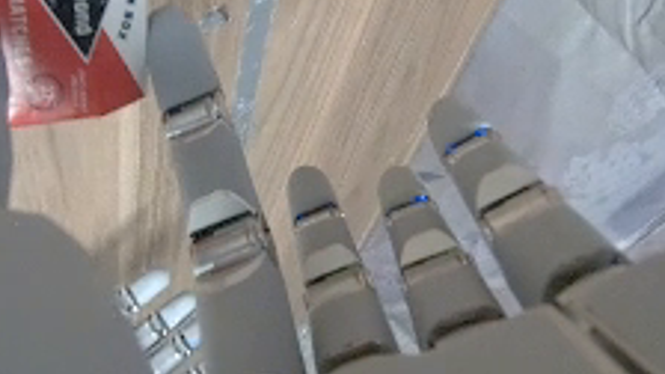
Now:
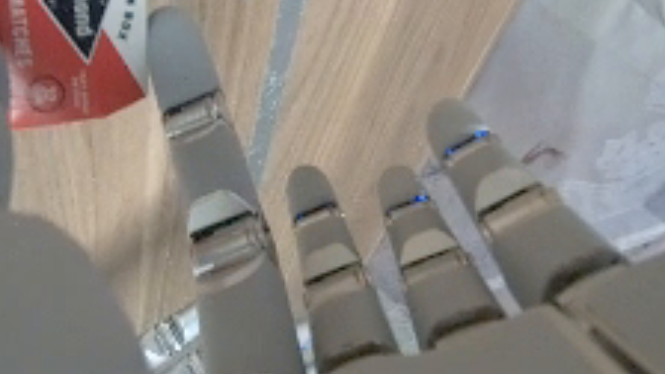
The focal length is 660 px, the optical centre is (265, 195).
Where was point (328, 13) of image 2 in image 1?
[293, 42]
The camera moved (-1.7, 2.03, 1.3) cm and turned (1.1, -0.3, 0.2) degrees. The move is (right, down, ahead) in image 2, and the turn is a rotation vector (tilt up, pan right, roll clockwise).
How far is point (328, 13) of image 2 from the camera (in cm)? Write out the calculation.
In image 1: (293, 42)
Lens distortion: small, but non-square pixels can throw off triangulation
Depth by eye ≈ 37.7 cm
